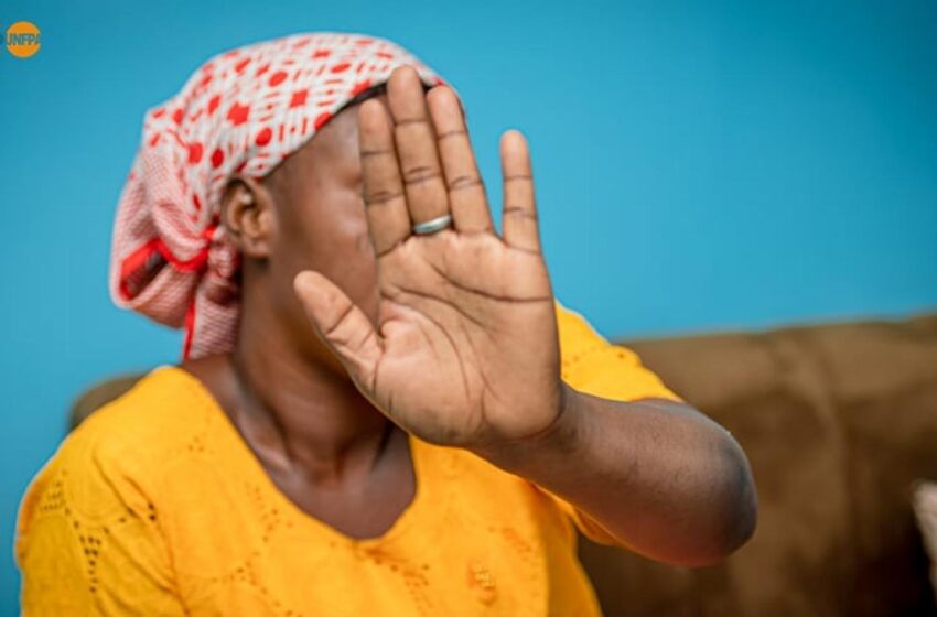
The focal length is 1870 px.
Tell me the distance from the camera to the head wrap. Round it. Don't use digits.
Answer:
one hundred thirty-one centimetres
